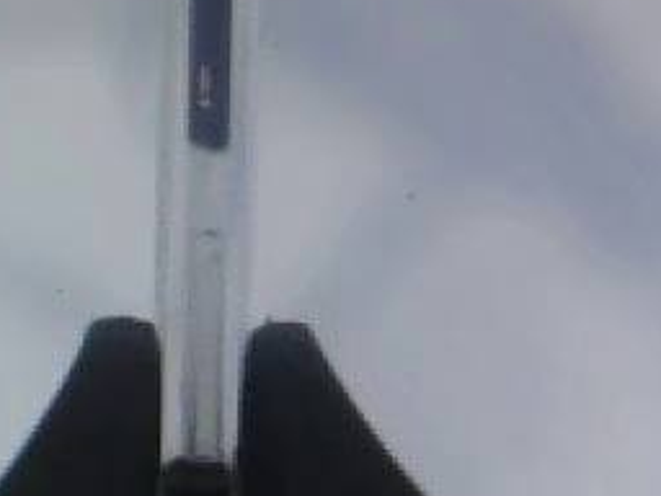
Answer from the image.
At what distance from the camera does pixel (321,200) appear?
A: 36.8cm B: 18.2cm
=> A: 36.8cm
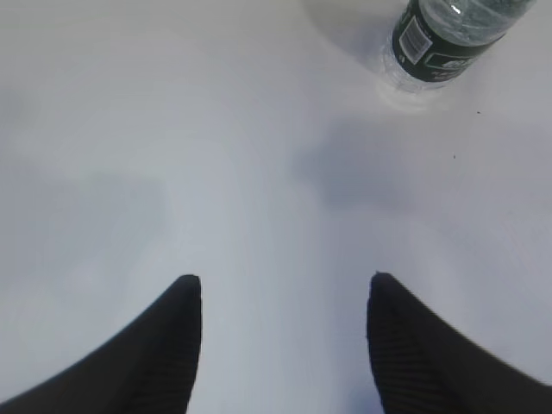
At what distance from the camera does pixel (99,393) appear?
A: 6.6cm B: 4.4cm
=> A: 6.6cm
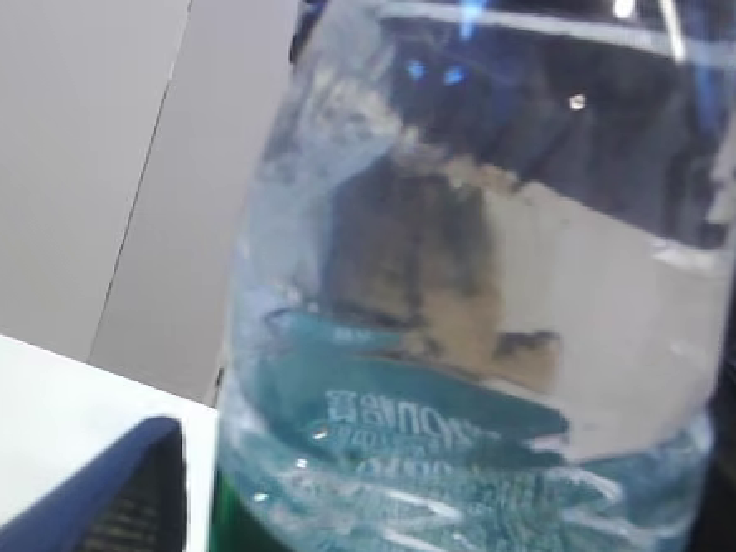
At what distance from the camera does pixel (130,261) appear?
A: 78.7cm B: 186.1cm C: 121.0cm
=> B: 186.1cm
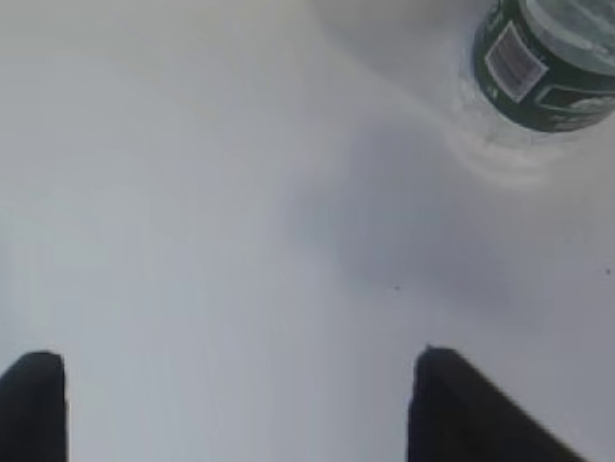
At what distance from the camera does pixel (37,19) appear?
A: 56.5cm B: 13.9cm C: 35.4cm D: 22.2cm
=> C: 35.4cm
